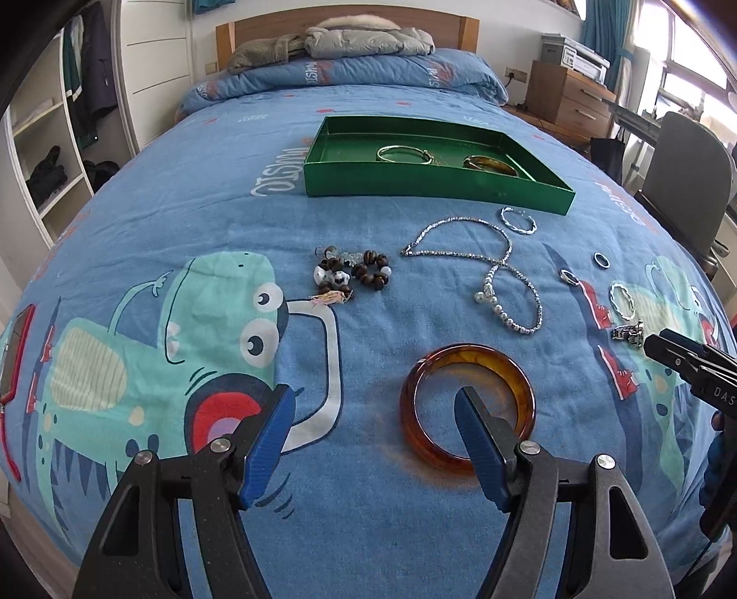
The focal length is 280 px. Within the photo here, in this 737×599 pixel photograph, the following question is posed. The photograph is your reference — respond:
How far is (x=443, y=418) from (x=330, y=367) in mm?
69

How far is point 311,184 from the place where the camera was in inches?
9.48

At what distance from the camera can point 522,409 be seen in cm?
13.9

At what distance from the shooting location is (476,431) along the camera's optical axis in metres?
0.09

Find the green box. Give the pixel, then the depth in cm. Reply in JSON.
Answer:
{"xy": [428, 179], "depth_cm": 24.4}

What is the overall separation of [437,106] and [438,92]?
0.42 meters

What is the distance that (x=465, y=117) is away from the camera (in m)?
0.58

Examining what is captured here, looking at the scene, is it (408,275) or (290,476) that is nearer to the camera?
(290,476)

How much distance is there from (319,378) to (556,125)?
1927mm

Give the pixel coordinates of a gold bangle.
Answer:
(406, 155)

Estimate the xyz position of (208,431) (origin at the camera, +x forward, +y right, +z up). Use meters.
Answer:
(0.130, -0.094, -0.066)

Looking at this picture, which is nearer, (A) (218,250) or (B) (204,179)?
(A) (218,250)

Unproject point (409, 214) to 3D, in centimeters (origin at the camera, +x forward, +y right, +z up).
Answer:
(23.8, 3.0, 8.8)

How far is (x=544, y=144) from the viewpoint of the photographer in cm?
52.0

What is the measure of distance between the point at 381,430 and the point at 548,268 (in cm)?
18.7

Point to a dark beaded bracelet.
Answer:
(362,271)

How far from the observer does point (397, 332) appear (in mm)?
172

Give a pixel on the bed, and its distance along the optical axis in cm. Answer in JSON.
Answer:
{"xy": [184, 221], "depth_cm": 23.6}

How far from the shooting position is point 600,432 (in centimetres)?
12.7

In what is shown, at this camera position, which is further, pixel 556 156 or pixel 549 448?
pixel 556 156

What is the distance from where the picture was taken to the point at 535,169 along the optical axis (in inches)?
12.31
